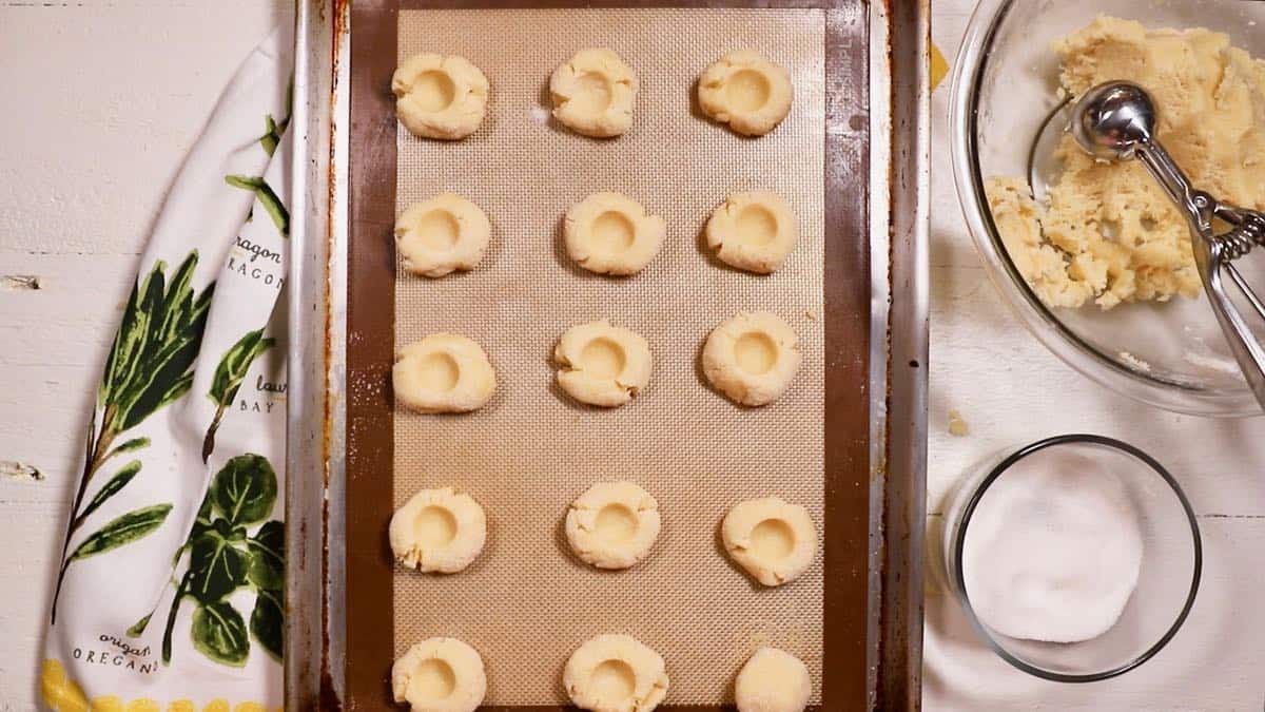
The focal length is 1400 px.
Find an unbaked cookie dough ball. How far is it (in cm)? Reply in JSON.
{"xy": [612, 234], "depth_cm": 75.9}
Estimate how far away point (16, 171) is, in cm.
81.2
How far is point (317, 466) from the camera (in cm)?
75.4
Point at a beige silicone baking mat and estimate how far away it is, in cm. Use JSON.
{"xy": [652, 303], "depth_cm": 76.5}
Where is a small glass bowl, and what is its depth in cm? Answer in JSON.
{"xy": [1153, 577], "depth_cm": 78.2}
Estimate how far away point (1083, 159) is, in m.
0.749
